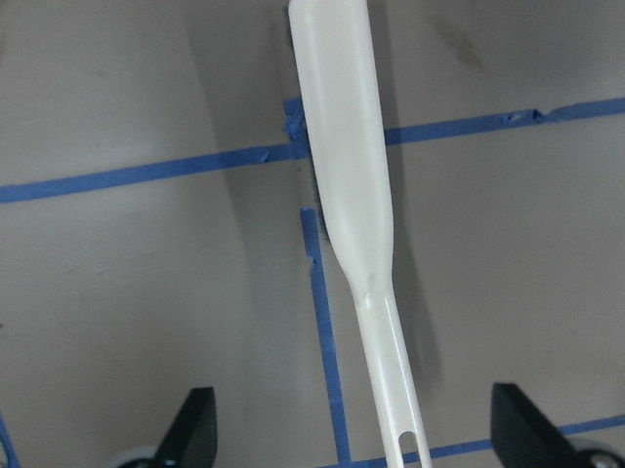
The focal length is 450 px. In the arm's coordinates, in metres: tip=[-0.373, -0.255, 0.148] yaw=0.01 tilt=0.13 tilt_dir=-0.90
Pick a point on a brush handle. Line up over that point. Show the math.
Brush handle: pixel (330, 29)
Spot straight below the gripper: (317, 274)
Error right in the picture ≈ 0.003 m
Error up in the picture ≈ 0.140 m
Picture right, in the arm's axes = (cos(yaw), sin(yaw)) = (cos(0.01), sin(0.01)) = (1.000, 0.010)
Picture up, in the arm's axes = (-sin(yaw), cos(yaw)) = (-0.010, 1.000)
Move = error right × picture right + error up × picture up = 0.003 × (1.000, 0.010) + 0.140 × (-0.010, 1.000) = (0.002, 0.140) m
New position = tip + move = (-0.373, -0.255) + (0.002, 0.140) = (-0.371, -0.115) m
Distance to move = √(0.002² + 0.140²) = 0.140 m
Already lined up (within 0.02 m)? 0.140 ≥ 0.02, so no
